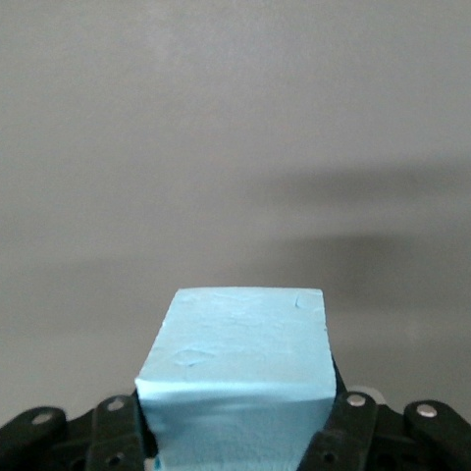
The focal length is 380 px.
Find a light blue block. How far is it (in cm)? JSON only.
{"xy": [236, 382], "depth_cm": 11.0}
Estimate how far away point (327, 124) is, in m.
0.331
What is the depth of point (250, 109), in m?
0.328
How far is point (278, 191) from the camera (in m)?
0.353
